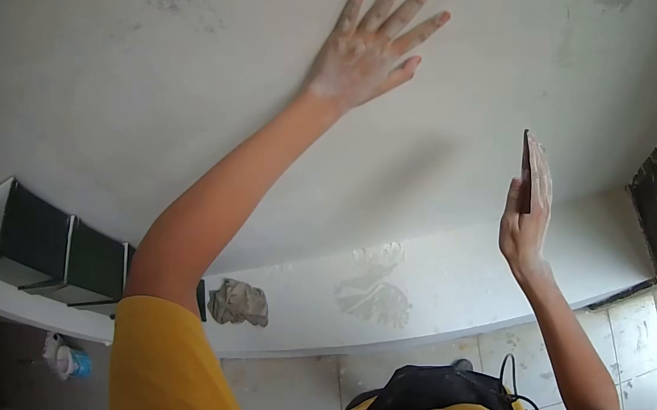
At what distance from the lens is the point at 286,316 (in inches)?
41.11

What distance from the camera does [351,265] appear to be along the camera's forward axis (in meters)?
1.034

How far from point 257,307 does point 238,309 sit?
61 mm

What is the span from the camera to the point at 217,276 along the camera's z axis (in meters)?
1.157

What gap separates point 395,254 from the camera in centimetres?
102.9

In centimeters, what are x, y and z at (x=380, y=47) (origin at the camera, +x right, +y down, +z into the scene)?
(5.1, -17.0, 36.5)

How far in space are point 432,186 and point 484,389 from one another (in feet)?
1.525

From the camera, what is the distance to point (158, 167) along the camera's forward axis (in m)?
0.553

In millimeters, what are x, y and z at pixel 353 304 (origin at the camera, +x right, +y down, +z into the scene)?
(63, 281, 1002)

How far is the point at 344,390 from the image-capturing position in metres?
1.416

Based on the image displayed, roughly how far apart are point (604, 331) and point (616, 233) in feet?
1.867

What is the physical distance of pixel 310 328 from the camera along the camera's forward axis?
101.0 cm

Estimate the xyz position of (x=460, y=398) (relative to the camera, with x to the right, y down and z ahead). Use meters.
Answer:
(0.160, 0.258, 0.407)

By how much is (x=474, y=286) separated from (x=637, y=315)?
3.209ft

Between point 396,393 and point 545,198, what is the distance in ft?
1.056

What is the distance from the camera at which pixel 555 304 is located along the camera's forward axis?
0.378 m

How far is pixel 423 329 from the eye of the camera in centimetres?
90.7
